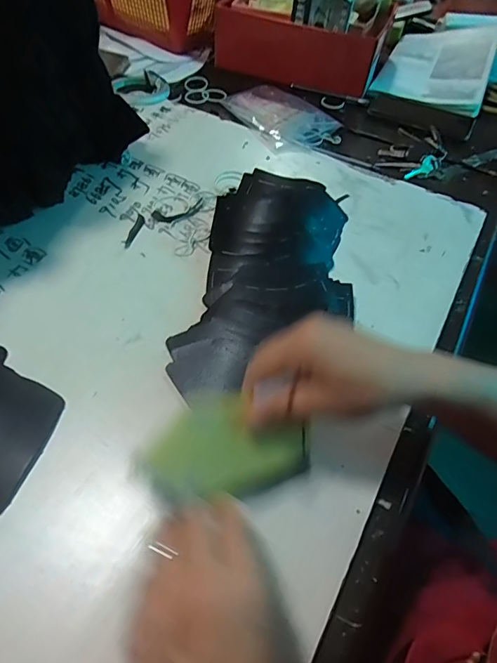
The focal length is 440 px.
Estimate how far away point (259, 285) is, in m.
0.437
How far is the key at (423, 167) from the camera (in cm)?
63.7
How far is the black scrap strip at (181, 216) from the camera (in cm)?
54.6
